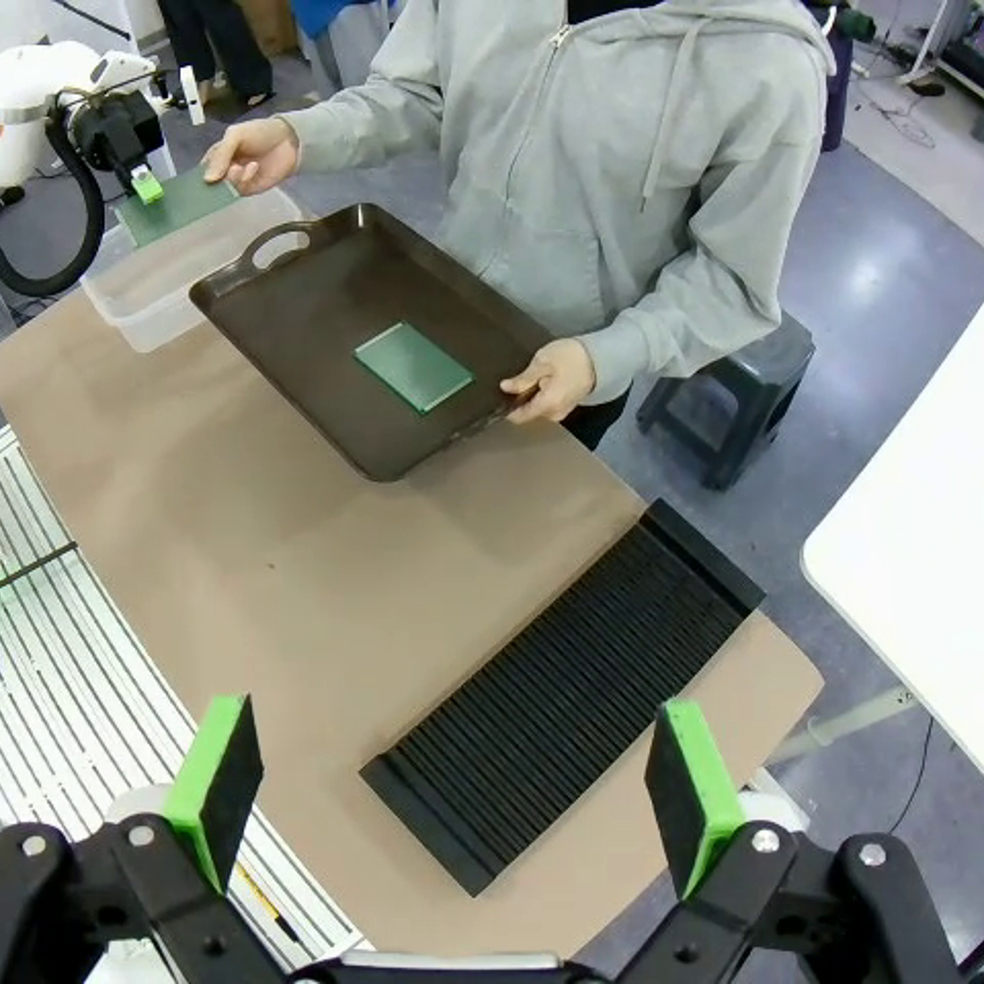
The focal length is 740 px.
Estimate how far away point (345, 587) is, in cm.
86.5
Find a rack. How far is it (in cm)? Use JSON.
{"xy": [579, 698], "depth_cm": 78.6}
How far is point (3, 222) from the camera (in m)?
2.380
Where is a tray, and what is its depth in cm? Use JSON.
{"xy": [298, 285], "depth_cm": 86.7}
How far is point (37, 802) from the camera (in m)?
0.858
